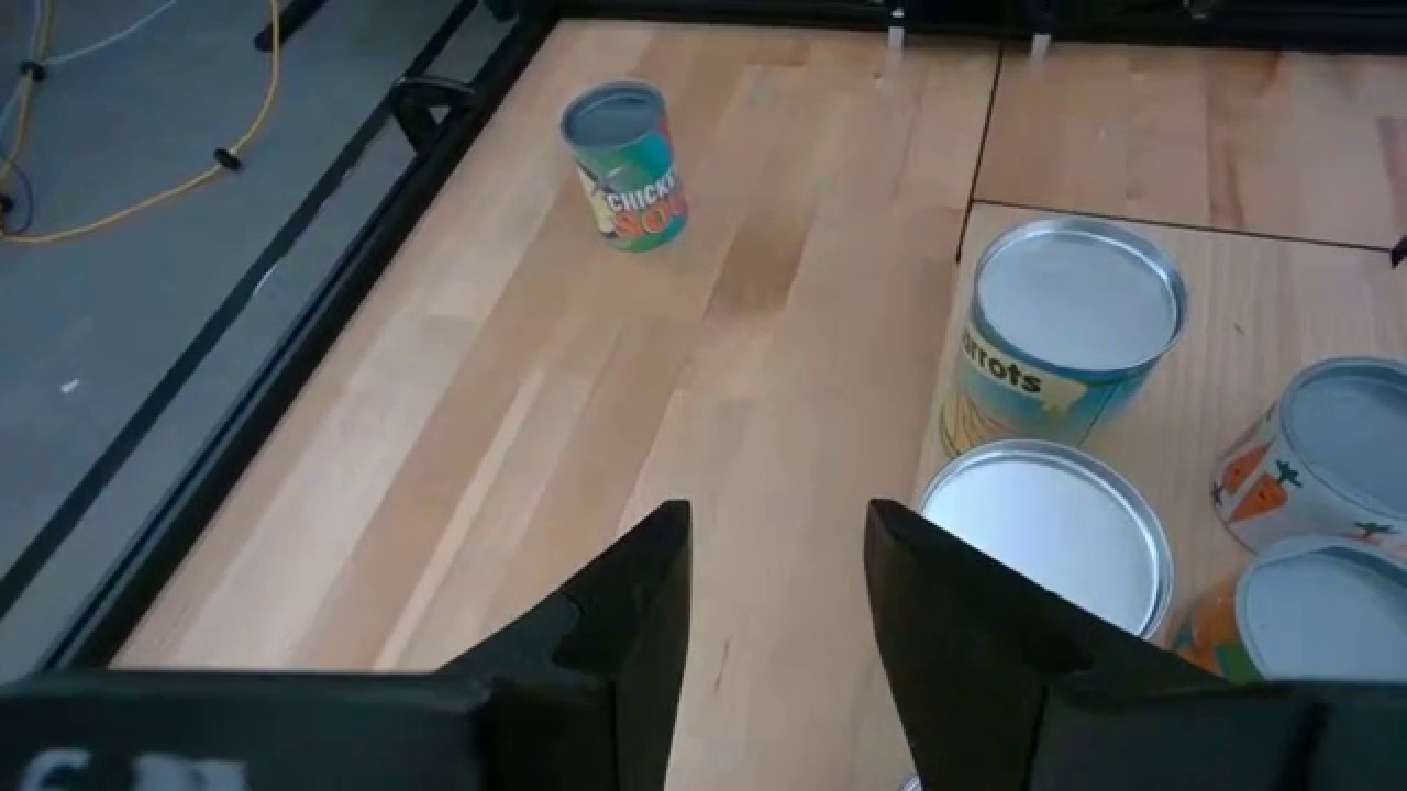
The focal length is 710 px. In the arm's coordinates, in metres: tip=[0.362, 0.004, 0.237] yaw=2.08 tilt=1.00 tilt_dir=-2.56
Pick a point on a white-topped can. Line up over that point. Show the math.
White-topped can: at (1045, 552)
Where the gripper would land: (793, 785)
Gap right in the picture ≈ 0.076 m
Gap up in the picture ≈ 0.037 m
Picture right, in the arm's axes = (cos(yaw), sin(yaw)) = (cos(2.08), sin(2.08)) = (-0.487, 0.873)
Picture up, in the arm's axes = (-sin(yaw), cos(yaw)) = (-0.873, -0.487)
Move = gap right × picture right + gap up × picture up = 0.076 × (-0.487, 0.873) + 0.037 × (-0.873, -0.487) = (-0.069, 0.048) m
Goal = tip + move = (0.362, 0.004) + (-0.069, 0.048) = (0.293, 0.052) m
Distance to move = √((-0.069)² + 0.048²) = 0.084 m
Already lined up (within 0.02 m)? 0.084 ≥ 0.02, so no
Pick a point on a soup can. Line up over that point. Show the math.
Soup can: at (621, 163)
Where the gripper would land: (793, 785)
Gap right in the picture ≈ -0.080 m
Gap up in the picture ≈ 0.317 m
Picture right, in the arm's axes = (cos(yaw), sin(yaw)) = (cos(2.08), sin(2.08)) = (-0.487, 0.873)
Picture up, in the arm's axes = (-sin(yaw), cos(yaw)) = (-0.873, -0.487)
Move = gap right × picture right + gap up × picture up = -0.080 × (-0.487, 0.873) + 0.317 × (-0.873, -0.487) = (-0.238, -0.224) m
Goal = tip + move = (0.362, 0.004) + (-0.238, -0.224) = (0.124, -0.220) m
Distance to move = √((-0.238)² + (-0.224)²) = 0.327 m
Already lined up (within 0.02 m)? 0.327 ≥ 0.02, so no
